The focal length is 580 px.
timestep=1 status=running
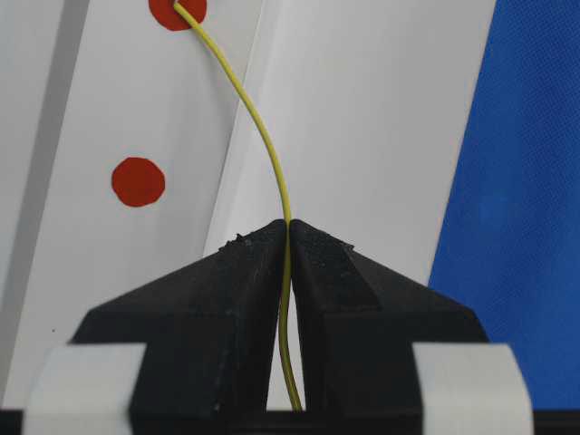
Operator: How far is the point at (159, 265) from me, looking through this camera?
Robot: Its depth is about 0.186m.
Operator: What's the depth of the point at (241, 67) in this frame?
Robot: Estimated at 0.182m.
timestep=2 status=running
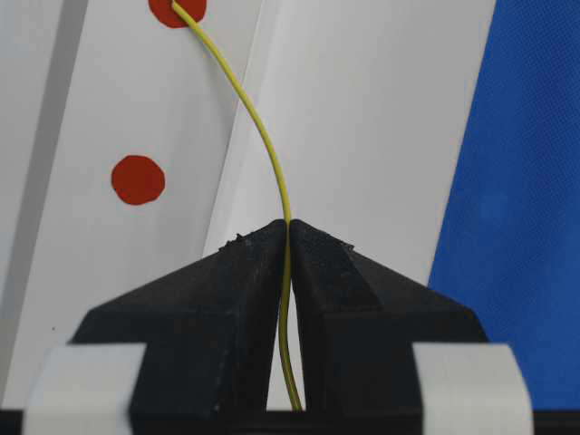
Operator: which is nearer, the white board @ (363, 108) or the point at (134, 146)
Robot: The point at (134, 146) is the nearer one.
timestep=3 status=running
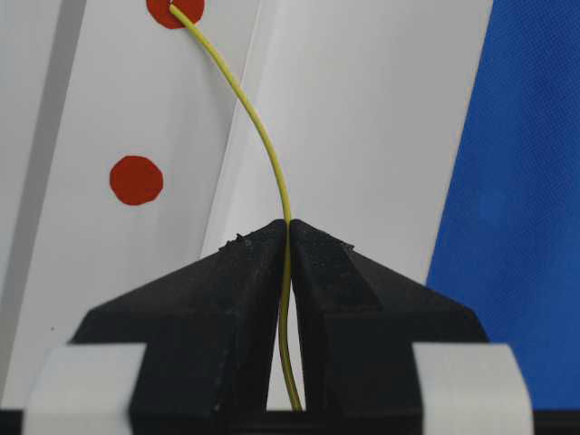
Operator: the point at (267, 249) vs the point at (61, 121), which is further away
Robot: It's the point at (61, 121).
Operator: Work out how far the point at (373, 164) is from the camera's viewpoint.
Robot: I'd estimate 0.221m.
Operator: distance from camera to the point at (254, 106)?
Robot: Estimated at 0.212m.
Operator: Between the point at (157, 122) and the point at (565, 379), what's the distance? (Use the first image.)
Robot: Approximately 0.189m.
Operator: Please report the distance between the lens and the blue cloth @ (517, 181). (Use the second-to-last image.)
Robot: 0.228m from the camera.
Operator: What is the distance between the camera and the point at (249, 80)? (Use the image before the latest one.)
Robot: 0.196m.
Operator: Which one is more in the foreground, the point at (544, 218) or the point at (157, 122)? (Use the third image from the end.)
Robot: Going with the point at (157, 122).
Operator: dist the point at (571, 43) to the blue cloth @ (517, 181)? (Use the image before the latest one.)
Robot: They're about 0.058m apart.
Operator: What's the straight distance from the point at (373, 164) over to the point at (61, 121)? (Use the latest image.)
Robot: The distance is about 0.112m.
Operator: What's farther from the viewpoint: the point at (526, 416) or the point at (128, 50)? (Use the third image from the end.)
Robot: The point at (128, 50) is further.
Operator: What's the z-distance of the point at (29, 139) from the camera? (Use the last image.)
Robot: I'd estimate 0.191m.
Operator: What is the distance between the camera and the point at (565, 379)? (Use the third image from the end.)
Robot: It's 0.233m away.
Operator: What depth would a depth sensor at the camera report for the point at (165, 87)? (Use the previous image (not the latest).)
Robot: I'd say 0.178m.
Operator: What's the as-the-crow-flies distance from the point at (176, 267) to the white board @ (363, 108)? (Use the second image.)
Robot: It's about 0.092m.
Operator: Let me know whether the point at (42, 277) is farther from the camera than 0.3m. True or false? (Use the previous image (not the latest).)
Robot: false
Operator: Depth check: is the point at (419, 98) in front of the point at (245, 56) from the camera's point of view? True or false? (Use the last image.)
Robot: false
